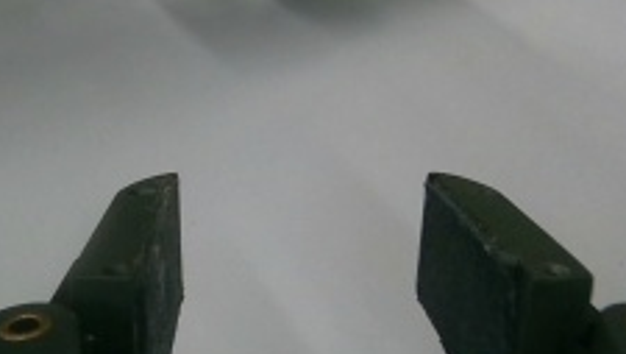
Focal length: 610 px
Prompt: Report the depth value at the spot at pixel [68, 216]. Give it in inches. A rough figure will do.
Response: Depth: 9 in.

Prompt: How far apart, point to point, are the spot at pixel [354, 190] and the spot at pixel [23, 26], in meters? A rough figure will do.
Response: About 0.19 m apart.

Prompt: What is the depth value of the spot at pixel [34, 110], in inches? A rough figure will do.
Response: Approximately 10 in.

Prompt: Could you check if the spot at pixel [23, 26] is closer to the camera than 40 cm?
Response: yes

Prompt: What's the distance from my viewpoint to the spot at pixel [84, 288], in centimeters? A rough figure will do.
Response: It's 7 cm away.

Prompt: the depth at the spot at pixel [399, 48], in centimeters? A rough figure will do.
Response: 25 cm.

